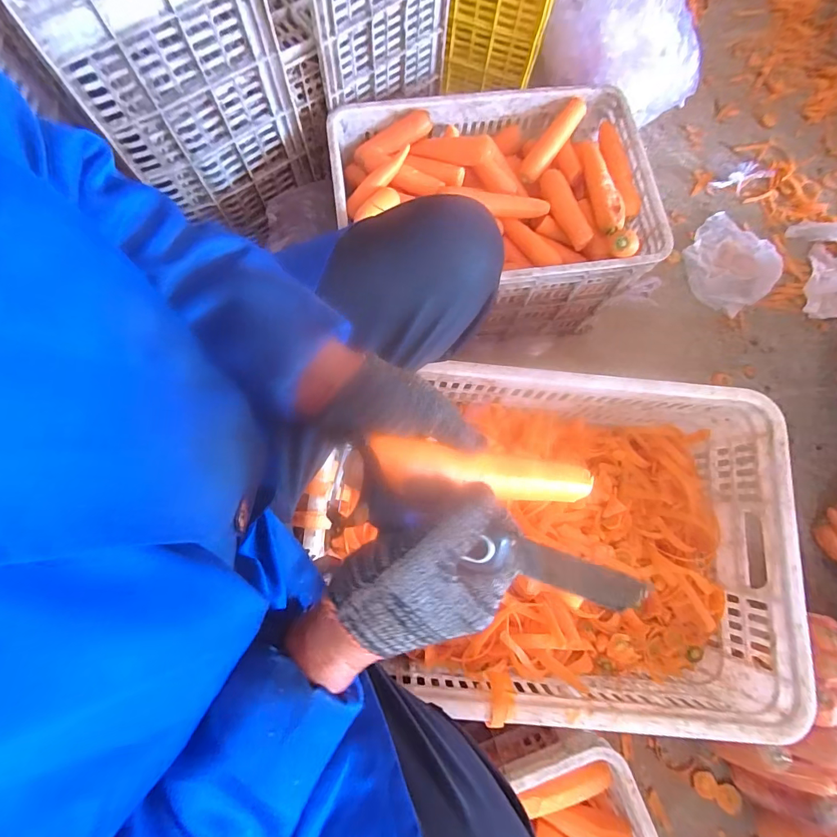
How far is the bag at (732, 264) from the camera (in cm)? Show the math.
Endpoints: (696, 230), (777, 283)
Physical span ≈ 22.0 cm
Span in the image = sqrt((777 - 696)^2 + (283 - 230)^2) = 97 px
Focal length ≈ 420 px
Depth = focal length * physical span / span in the image = 420 * 22.0 / 97 = 95.3 cm
